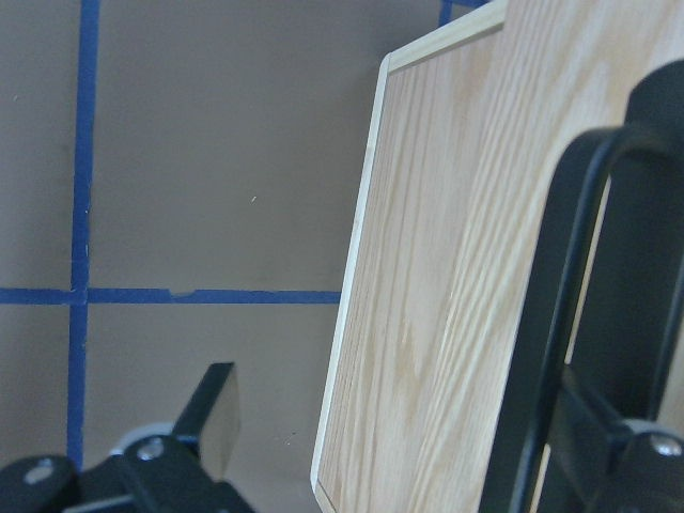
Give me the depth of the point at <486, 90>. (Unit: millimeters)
240mm
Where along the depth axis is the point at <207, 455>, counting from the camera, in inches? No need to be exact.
4in
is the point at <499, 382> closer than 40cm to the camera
yep
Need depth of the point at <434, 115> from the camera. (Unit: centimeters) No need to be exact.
28cm
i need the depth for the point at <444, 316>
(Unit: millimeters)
252mm
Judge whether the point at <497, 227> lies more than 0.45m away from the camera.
nope
